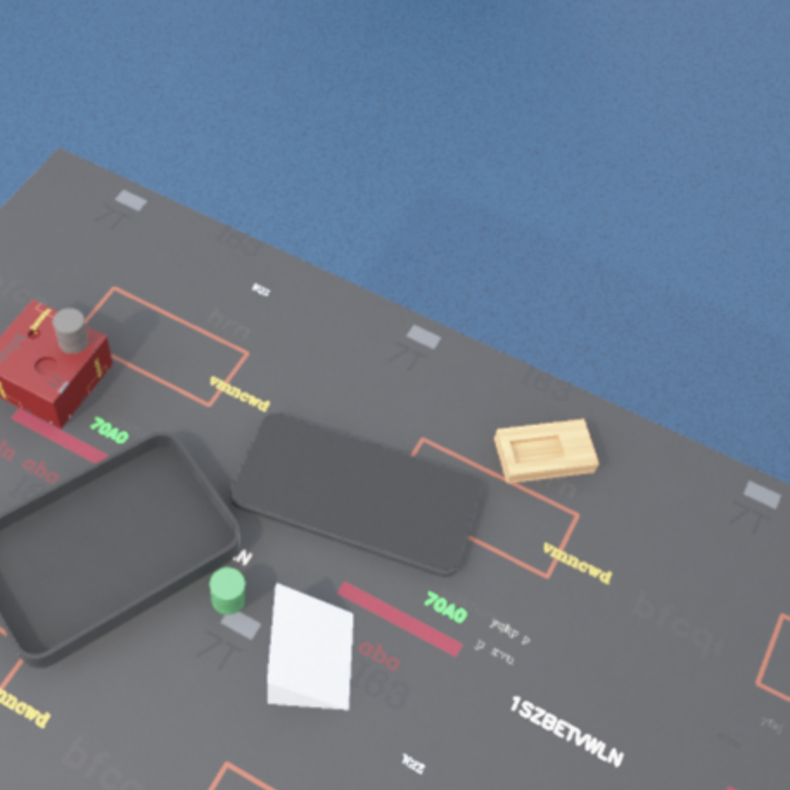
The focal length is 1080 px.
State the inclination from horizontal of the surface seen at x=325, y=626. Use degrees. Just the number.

39

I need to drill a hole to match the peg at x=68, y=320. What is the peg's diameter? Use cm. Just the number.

2.1

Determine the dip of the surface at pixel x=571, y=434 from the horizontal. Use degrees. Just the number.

1

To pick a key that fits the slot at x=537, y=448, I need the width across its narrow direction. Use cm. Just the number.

1.8

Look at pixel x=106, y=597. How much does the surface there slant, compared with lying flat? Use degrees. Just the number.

0

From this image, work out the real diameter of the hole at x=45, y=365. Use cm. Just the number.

1.5

